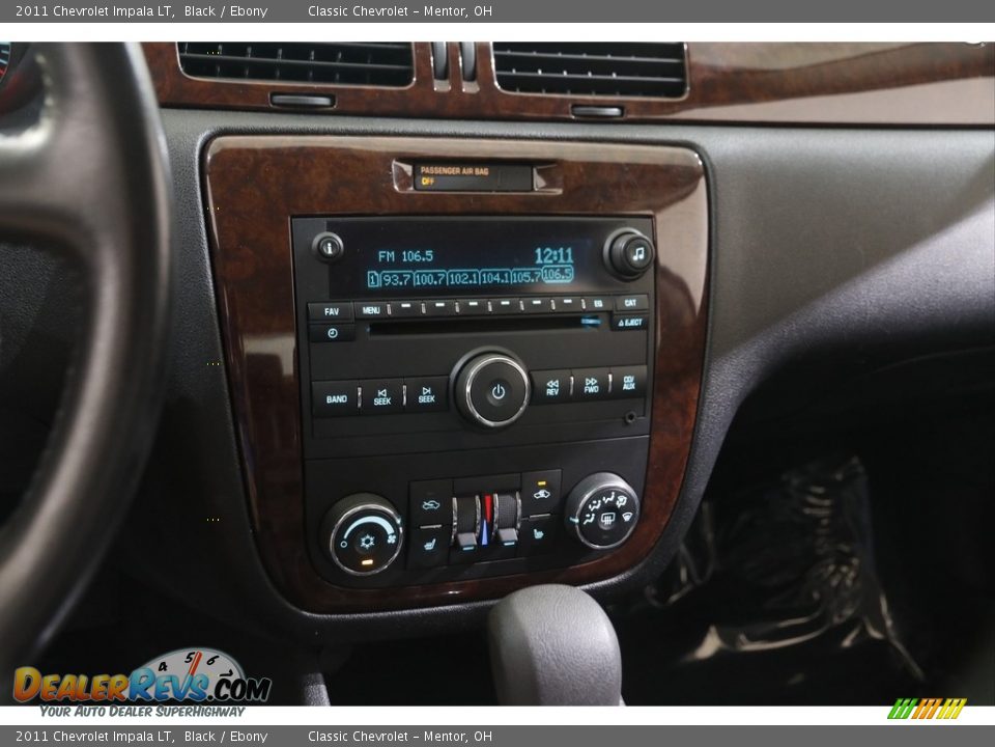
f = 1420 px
For the temperature dial seen at (363, 533), the width is 4.5 cm.
The real width of the wood grain trim panel seen at (369, 191) is roughly 26.2 cm.
The breadth of the gear shift lever is about 6.5 cm.
The width across the center console works out to 26.0 cm.
The true length of the radio display screen, not its pixel size, is 17.4 cm.
In this image, the depth of the gear shift lever is roughly 72.8 cm.
